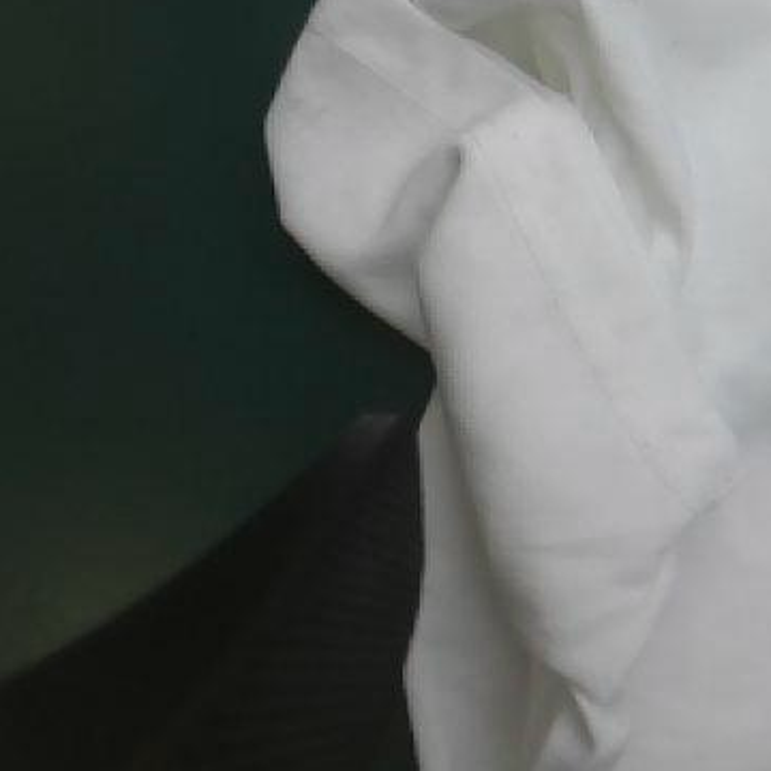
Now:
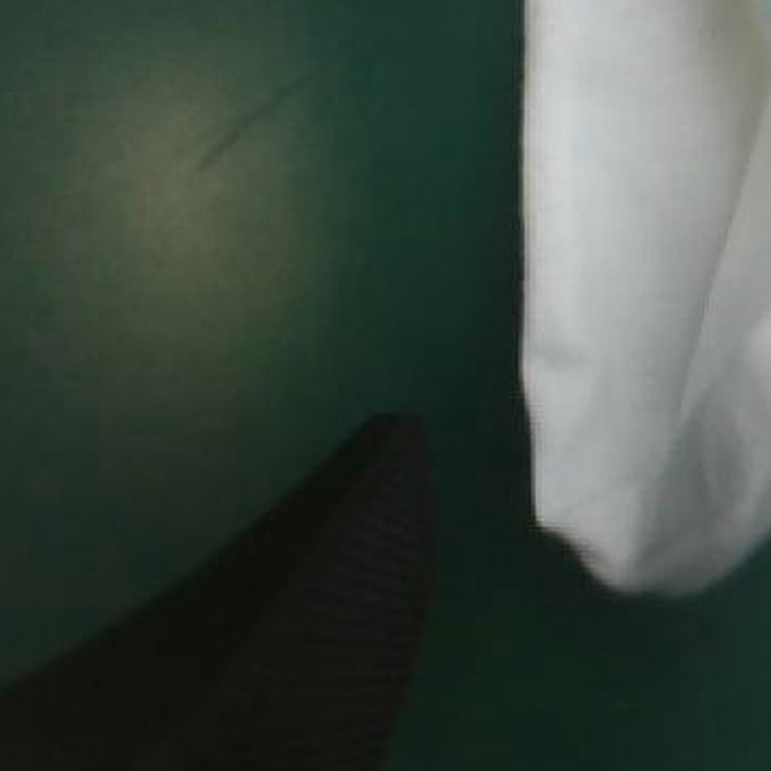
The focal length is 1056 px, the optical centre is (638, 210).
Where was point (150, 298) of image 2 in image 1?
out of view
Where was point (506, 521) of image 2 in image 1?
out of view
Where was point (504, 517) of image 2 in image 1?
out of view
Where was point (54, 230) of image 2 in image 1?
out of view
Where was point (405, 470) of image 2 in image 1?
on the gripper
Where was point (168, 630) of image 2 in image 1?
on the gripper
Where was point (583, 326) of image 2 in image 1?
out of view
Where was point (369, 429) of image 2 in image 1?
on the gripper
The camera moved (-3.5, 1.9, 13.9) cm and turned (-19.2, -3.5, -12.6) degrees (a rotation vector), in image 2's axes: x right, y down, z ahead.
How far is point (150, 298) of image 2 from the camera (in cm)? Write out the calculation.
Match in image 1: out of view, so can't triangulate
Depth: about 14.7 cm
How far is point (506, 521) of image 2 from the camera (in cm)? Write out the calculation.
Match in image 1: out of view, so can't triangulate
Depth: about 14.9 cm
